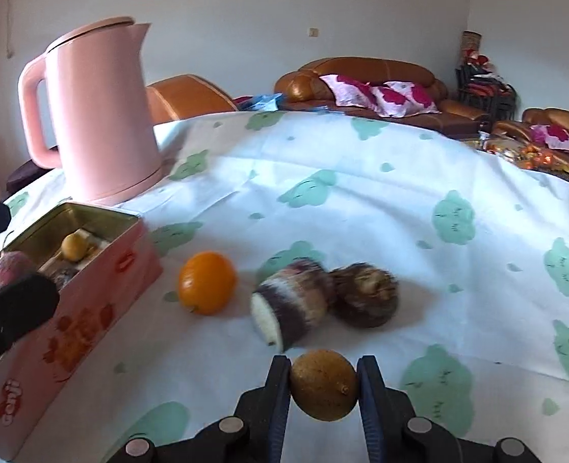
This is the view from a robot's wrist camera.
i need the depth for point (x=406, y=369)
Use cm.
Roughly 14.6cm
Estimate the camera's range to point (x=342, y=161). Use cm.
Roughly 32.9cm
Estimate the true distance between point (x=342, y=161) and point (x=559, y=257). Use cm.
Roughly 24.7cm
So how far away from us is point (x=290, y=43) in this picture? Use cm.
Roughly 245.0cm
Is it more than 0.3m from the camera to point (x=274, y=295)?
Nope
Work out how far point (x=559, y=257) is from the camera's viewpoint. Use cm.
Roughly 21.3cm
